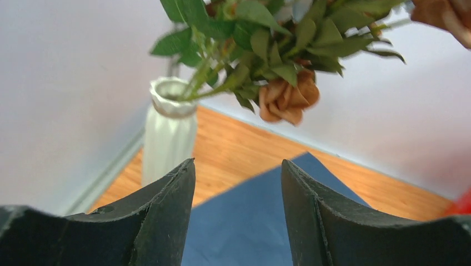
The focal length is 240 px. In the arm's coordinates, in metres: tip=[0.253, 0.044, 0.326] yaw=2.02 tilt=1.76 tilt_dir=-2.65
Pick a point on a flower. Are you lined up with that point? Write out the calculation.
Flower: at (285, 100)
Going straight down, the gripper lands: below the image
Error right in the image ≈ 0.032 m
Error up in the image ≈ 0.058 m
Image right, in the arm's axes = (cos(yaw), sin(yaw)) = (cos(2.02), sin(2.02)) = (-0.434, 0.901)
Image up, in the arm's axes = (-sin(yaw), cos(yaw)) = (-0.901, -0.434)
Move = error right * image right + error up * image up = 0.032 * (-0.434, 0.901) + 0.058 * (-0.901, -0.434) = (-0.066, 0.004) m
Target = tip + move = (0.253, 0.044) + (-0.066, 0.004) = (0.187, 0.048) m
Length of the move = sqrt((-0.066)^2 + 0.004^2) = 0.066 m
Lined up (within 0.02 m)? 0.066 >= 0.02, so no
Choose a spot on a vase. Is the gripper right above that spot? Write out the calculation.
Vase: at (170, 122)
Going straight down, the gripper lands: below the image
Error right in the image ≈ -0.064 m
Error up in the image ≈ 0.161 m
Image right, in the arm's axes = (cos(yaw), sin(yaw)) = (cos(2.02), sin(2.02)) = (-0.434, 0.901)
Image up, in the arm's axes = (-sin(yaw), cos(yaw)) = (-0.901, -0.434)
Move = error right * image right + error up * image up = -0.064 * (-0.434, 0.901) + 0.161 * (-0.901, -0.434) = (-0.117, -0.128) m
Target = tip + move = (0.253, 0.044) + (-0.117, -0.128) = (0.136, -0.084) m
Length of the move = sqrt((-0.117)^2 + (-0.128)^2) = 0.173 m
Lined up (within 0.02 m)? 0.173 >= 0.02, so no
